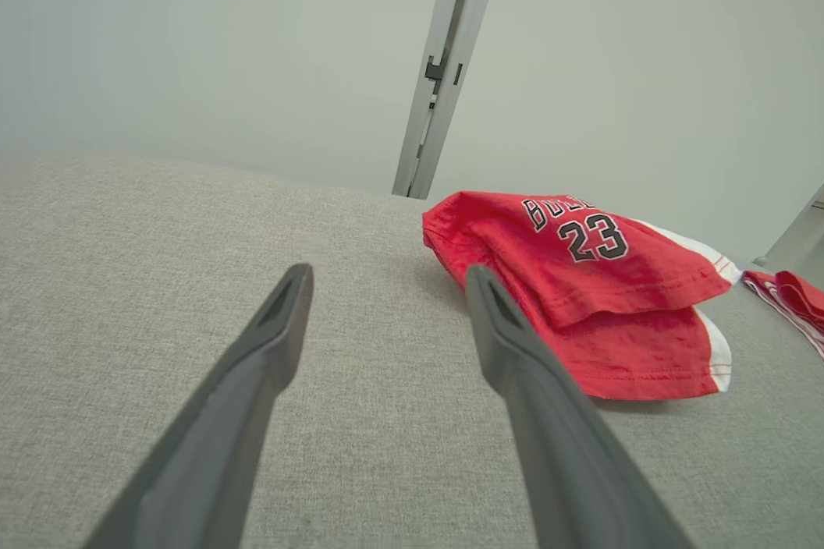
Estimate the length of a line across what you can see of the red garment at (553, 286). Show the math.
True size ≈ 20.7 cm
Edges: (424, 241), (727, 347)
Size in the image = √((727 - 424)² + (347 - 241)²) = 321 px
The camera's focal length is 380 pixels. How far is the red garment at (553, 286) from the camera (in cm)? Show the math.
Depth = focal length · true size / size in the image = 380 · 20.7 / 321 = 24.5 cm
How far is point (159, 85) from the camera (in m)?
0.626
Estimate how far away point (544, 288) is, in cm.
24.9
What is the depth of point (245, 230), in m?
0.320
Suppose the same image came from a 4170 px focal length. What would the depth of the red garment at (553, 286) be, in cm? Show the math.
Depth = focal length · true size / size in the image = 4170 · 20.7 / 321 = 268.9 cm
